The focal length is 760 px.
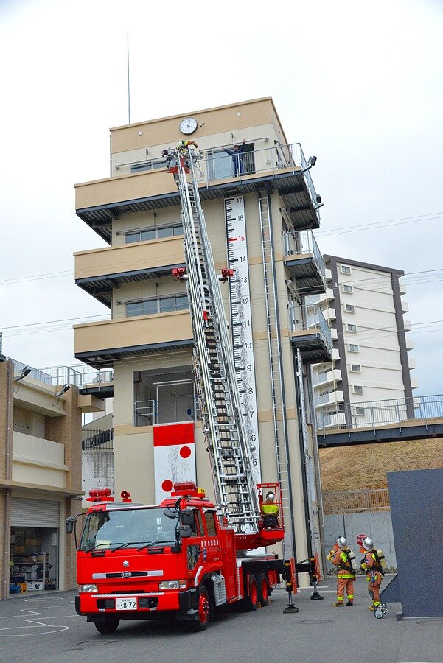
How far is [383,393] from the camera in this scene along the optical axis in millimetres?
72750

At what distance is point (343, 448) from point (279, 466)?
105 ft

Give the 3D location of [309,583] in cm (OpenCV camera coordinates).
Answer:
(334, 954, 2864)

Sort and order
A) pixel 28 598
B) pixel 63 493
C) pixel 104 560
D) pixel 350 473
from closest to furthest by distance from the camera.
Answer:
pixel 104 560 → pixel 28 598 → pixel 63 493 → pixel 350 473

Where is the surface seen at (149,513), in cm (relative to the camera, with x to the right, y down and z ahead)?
(-139, 349, 1457)

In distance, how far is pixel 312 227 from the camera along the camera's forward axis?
36281 millimetres

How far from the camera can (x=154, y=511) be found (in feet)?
47.6

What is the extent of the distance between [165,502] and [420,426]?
2269cm

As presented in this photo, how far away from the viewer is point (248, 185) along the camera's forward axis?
31.5 m

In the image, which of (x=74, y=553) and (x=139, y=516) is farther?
(x=74, y=553)

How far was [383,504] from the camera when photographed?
118 feet

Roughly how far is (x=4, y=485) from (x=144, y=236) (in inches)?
485

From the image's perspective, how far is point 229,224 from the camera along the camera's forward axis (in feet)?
105

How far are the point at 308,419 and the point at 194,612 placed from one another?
1949 centimetres

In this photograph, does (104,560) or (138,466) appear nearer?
(104,560)

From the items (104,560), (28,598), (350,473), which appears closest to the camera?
(104,560)

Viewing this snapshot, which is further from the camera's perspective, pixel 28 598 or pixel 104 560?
pixel 28 598

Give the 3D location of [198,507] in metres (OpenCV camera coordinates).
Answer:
(-0.46, 3.52, 15.12)

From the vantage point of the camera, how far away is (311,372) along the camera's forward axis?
116 ft

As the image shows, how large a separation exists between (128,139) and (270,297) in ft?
35.5

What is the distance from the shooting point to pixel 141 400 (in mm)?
33969

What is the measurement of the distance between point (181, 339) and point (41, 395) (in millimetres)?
7322

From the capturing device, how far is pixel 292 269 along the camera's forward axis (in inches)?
1282
